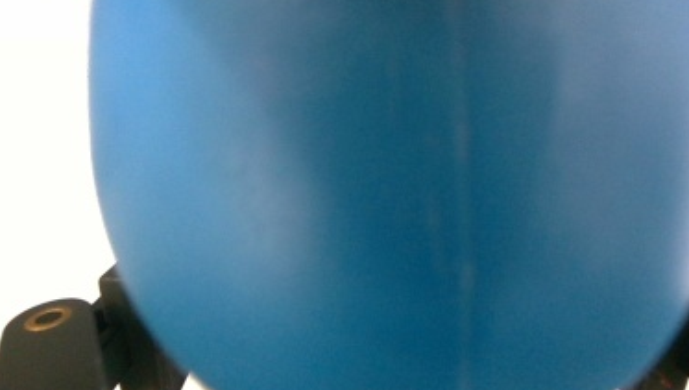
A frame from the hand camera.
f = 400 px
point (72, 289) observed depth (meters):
0.190
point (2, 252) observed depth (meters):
0.201
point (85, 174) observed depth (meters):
0.221
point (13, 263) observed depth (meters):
0.198
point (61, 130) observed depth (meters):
0.238
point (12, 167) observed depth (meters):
0.226
